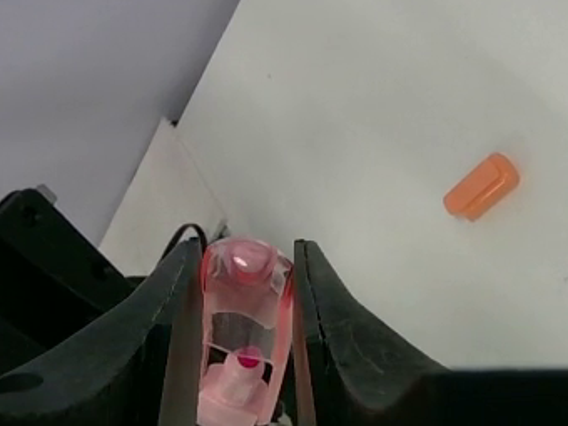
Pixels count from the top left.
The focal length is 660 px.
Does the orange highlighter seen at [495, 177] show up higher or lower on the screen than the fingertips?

Higher

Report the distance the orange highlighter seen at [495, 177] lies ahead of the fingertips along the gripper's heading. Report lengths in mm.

159 mm

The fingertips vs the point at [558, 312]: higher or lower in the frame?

Higher

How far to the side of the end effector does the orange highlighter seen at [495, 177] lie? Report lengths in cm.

Right 13.3 cm

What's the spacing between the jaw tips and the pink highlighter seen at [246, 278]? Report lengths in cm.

0.6 cm

